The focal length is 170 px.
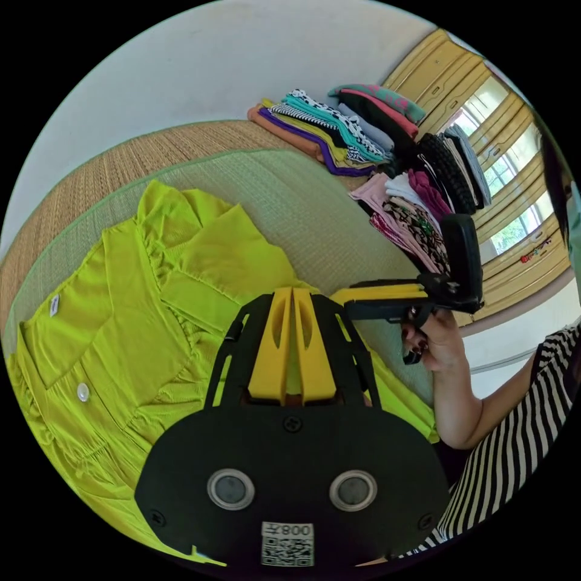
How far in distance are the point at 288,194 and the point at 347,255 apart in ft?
0.545

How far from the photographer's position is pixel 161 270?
158mm

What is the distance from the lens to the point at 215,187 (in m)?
0.246

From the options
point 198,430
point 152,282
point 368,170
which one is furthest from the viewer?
point 368,170

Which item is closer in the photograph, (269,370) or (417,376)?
(269,370)

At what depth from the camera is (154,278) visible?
154 millimetres

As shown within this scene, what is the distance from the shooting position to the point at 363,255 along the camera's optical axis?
1.042 ft

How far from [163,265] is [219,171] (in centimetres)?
23.4

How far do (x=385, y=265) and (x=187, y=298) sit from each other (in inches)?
14.41

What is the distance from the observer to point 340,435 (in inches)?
1.69

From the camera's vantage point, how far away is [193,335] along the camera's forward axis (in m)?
0.154

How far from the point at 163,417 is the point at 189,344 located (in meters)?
0.080

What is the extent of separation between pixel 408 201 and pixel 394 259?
6.11 inches

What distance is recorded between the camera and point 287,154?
38.1 centimetres

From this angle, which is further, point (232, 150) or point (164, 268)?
point (232, 150)

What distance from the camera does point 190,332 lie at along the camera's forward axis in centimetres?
15.4

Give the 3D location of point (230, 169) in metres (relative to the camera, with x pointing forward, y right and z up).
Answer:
(0.274, -0.123, 0.254)

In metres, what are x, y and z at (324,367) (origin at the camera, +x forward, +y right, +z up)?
(0.071, 0.014, -0.031)

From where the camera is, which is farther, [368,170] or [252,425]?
[368,170]

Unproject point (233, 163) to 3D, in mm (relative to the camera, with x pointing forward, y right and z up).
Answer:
(283, -125, 281)

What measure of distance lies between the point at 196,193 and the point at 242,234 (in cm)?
9.6

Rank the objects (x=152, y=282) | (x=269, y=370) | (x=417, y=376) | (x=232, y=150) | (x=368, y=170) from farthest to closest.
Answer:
(x=368, y=170) > (x=232, y=150) > (x=417, y=376) > (x=152, y=282) > (x=269, y=370)

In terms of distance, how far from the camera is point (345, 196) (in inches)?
15.49
